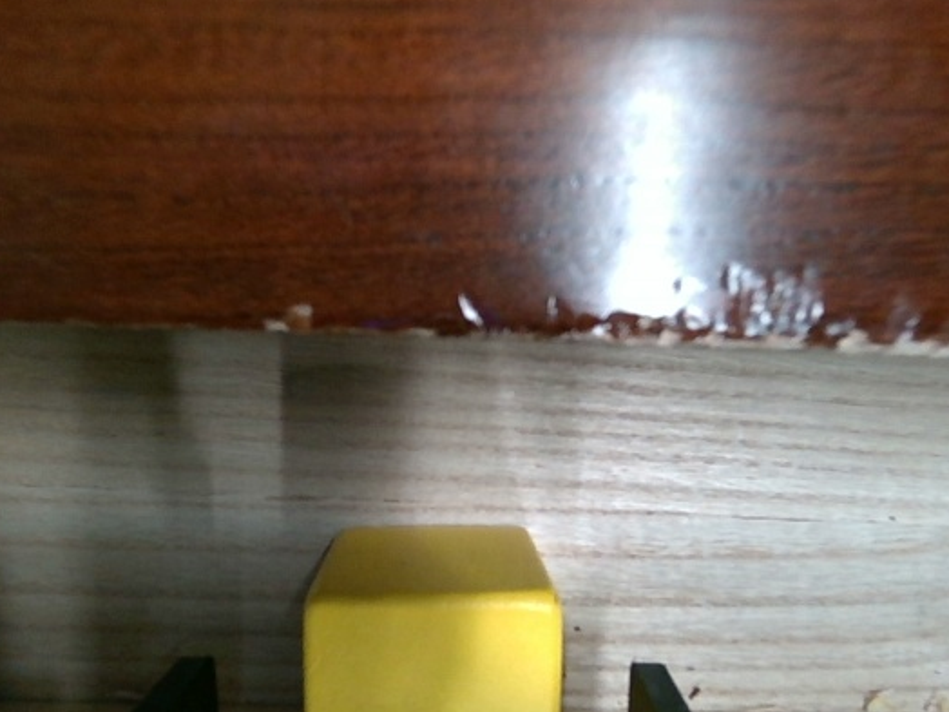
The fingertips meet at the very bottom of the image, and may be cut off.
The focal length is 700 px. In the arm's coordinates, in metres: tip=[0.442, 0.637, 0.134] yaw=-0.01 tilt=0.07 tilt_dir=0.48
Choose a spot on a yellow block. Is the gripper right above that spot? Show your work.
Yellow block: pixel (431, 622)
Where the gripper would land: (429, 680)
Offset right in the image ≈ 0.001 m
Offset up in the image ≈ 0.025 m
Image right, in the arm's axes = (cos(yaw), sin(yaw)) = (cos(-0.01), sin(-0.01)) = (1.000, -0.010)
Image up, in the arm's axes = (-sin(yaw), cos(yaw)) = (0.010, 1.000)
Move = offset right * image right + offset up * image up = 0.001 * (1.000, -0.010) + 0.025 * (0.010, 1.000) = (0.001, 0.025) m
New position = tip + move = (0.442, 0.637) + (0.001, 0.025) = (0.443, 0.662) m
Length of the move = sqrt(0.001^2 + 0.025^2) = 0.025 m
Lined up (within 0.02 m)? 0.025 >= 0.02, so no
